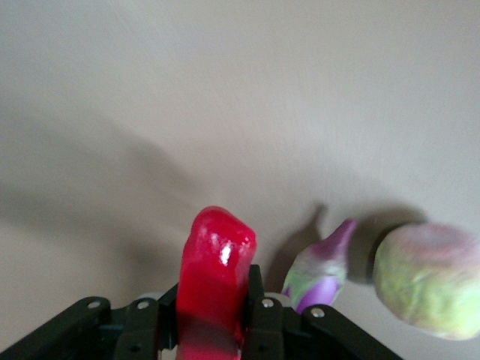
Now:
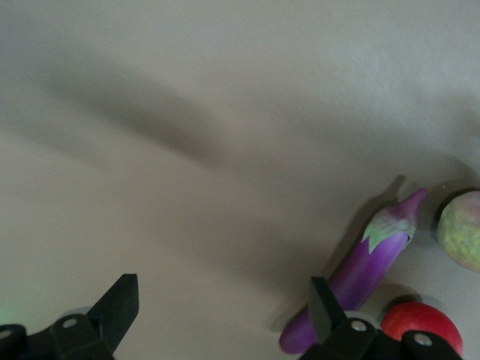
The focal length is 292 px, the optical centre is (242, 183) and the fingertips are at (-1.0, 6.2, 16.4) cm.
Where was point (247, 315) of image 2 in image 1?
out of view
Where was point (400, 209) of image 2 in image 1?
[325, 247]
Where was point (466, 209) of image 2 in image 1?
[401, 246]
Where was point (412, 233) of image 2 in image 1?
[342, 278]
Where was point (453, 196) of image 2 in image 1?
[387, 232]
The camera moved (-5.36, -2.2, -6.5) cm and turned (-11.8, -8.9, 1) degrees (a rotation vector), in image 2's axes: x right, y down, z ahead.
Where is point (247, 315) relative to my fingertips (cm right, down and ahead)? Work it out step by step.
In image 1: out of view, so can't triangulate
Depth by eye ~ 36.5 cm
Right of the camera ~ 0.6 cm
Down from the camera ~ 16.7 cm
From the fingertips = (right, down, depth) - fingertips = (0.6, 16.7, 36.5) - (-1.0, 6.2, 16.4) = (1.6, 10.5, 20.1) cm
If I closed now, would that point be between the fingertips? no
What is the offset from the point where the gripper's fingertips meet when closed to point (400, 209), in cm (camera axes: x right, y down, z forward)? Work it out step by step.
In image 1: (325, 247)
Lens distortion: small
With the camera's turn undone = (325, 247) rotated by (11.8, 8.9, -1) degrees = (375, 186)
Parallax in x = 375 - 400 = -25 px
Pixels from centre = 375 - 242 = 133 px
Depth = (focal length * move right - pixels from centre * move ahead) / parallax = (292 * (-5.36) - 133 * (-6.5)) / (-25) = (-1565.12 - (-864.5)) / (-25) = -700.62 / (-25) = 28.0 cm
Right of the camera ~ 15.3 cm
Down from the camera ~ 2.6 cm
From the fingertips = (right, down, depth) - fingertips = (15.3, 2.6, 28.0) - (-1.0, 6.2, 16.4) = (16.3, -3.6, 11.6) cm
If I closed now, would that point be between the fingertips? no
